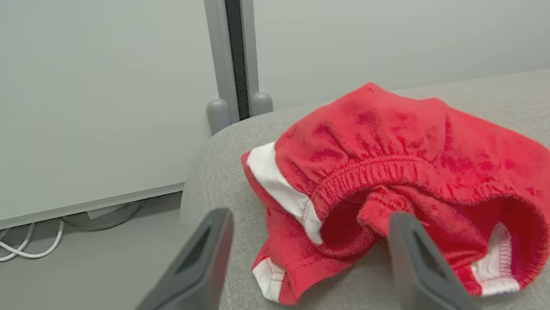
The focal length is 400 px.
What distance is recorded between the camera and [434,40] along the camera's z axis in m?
0.764

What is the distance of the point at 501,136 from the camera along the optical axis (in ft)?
0.735

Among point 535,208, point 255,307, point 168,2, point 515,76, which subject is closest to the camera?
point 535,208

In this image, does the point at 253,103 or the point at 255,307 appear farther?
the point at 253,103

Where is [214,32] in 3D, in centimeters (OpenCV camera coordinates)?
(-9.6, -19.3, 66.5)

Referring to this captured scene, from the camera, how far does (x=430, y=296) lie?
0.073m

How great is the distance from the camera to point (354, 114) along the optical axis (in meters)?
0.208

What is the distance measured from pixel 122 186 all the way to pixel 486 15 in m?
0.768

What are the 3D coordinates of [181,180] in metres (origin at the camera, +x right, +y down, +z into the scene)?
(-0.183, 0.051, 0.791)

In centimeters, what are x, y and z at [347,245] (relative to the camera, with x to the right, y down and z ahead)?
(4.0, 5.1, 21.6)

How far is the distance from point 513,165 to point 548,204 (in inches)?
1.11

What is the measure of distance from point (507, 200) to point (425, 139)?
0.191 ft

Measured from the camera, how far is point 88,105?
0.671m

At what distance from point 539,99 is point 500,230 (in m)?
0.260

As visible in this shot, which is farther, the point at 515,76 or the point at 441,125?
the point at 515,76

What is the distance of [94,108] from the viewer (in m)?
0.676

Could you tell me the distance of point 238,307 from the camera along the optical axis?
0.242 m

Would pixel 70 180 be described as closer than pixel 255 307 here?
No

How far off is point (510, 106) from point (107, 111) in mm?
593

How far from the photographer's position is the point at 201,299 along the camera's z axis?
80mm

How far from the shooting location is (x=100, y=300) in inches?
26.10

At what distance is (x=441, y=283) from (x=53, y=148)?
0.734 m

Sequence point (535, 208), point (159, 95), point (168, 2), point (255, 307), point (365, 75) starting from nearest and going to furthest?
point (535, 208)
point (255, 307)
point (168, 2)
point (159, 95)
point (365, 75)
